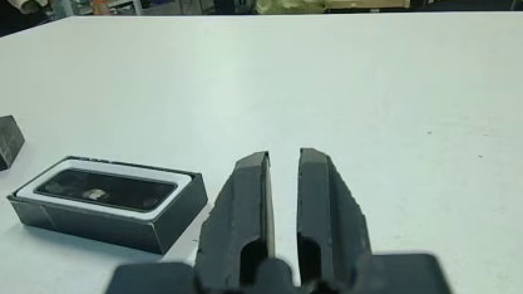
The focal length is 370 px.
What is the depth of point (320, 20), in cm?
63.0
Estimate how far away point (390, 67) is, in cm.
41.1
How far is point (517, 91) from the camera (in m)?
0.327
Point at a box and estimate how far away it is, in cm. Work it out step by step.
Position in the image: (98, 199)
Edge pixels: (21, 187), (195, 216)
Apparent size = √((195 - 21)² + (216 - 187)²) = 176 px
Actual size ≈ 11.0 cm
Distance from the camera = focal length × actual size / apparent size = 370 × 11.0 / 176 = 23.1 cm
